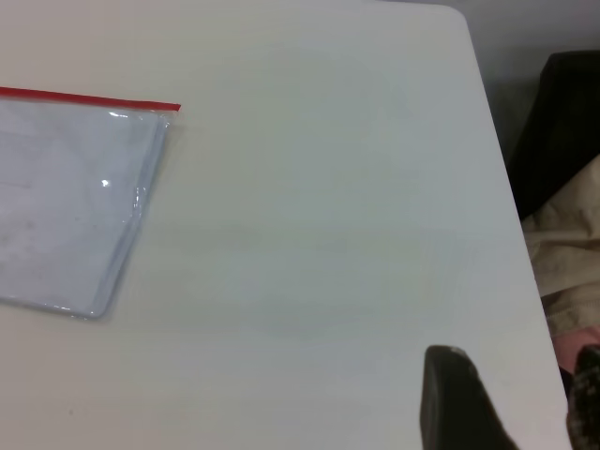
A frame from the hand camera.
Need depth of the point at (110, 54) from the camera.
65 cm

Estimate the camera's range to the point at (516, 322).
52 cm

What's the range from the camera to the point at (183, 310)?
50 cm

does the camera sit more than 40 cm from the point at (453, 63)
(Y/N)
Y

